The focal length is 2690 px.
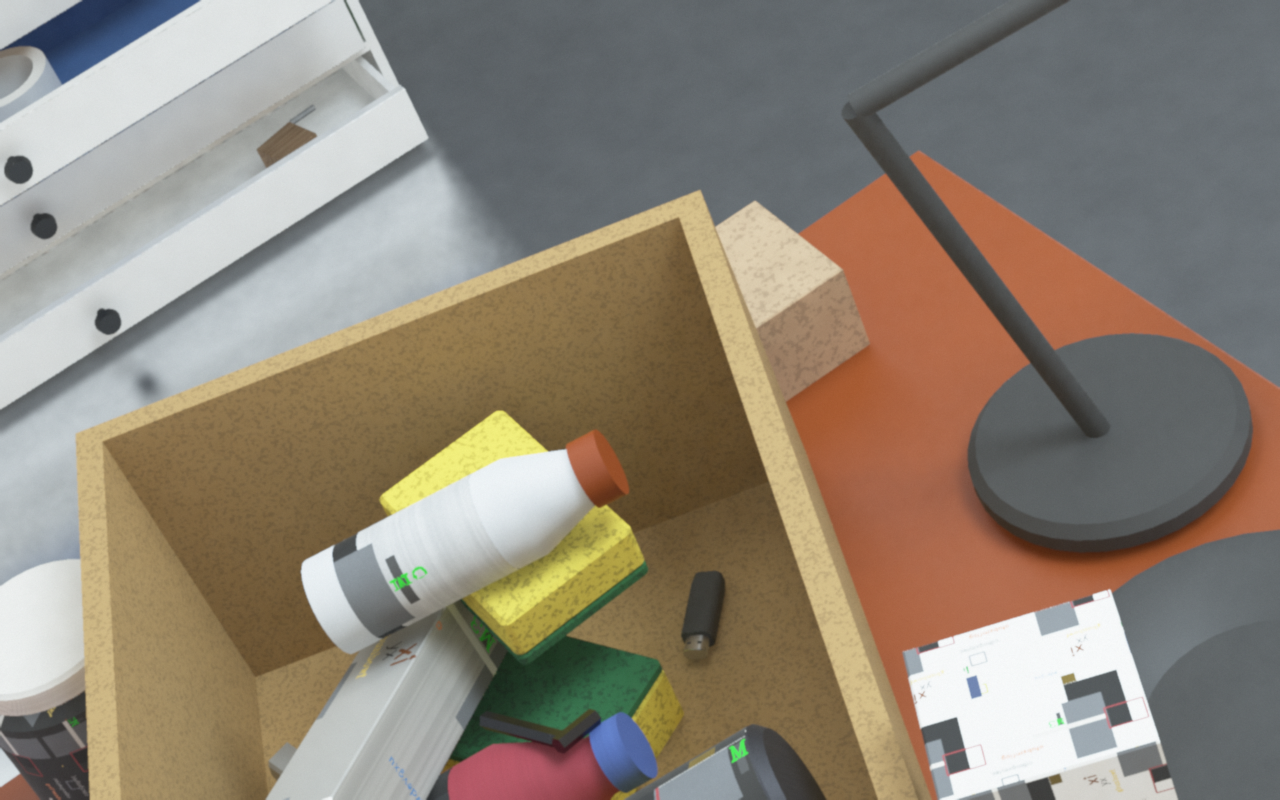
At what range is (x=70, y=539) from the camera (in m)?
2.611

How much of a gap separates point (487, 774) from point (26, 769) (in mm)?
254

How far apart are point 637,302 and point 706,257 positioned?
62mm

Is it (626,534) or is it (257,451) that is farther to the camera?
(257,451)

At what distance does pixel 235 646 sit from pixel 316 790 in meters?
0.244

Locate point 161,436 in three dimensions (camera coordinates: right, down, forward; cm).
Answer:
(-21.3, 1.6, 119.7)

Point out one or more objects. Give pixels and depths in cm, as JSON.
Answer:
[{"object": "bottle", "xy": [458, 540], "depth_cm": 110.1}, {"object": "plug", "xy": [703, 614], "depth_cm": 121.8}]

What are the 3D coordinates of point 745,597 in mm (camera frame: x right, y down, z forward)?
(48, 91, 1233)

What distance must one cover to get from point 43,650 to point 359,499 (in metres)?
0.158

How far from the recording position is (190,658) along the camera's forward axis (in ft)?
3.936

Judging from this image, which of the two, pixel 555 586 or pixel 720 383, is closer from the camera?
pixel 555 586

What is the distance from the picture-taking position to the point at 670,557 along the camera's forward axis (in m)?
1.267

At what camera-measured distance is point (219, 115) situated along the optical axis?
2839 millimetres

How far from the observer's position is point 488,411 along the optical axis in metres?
1.223

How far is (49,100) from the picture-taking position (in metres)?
2.550

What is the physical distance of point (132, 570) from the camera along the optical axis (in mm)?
1162

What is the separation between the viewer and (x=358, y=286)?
275.2 cm
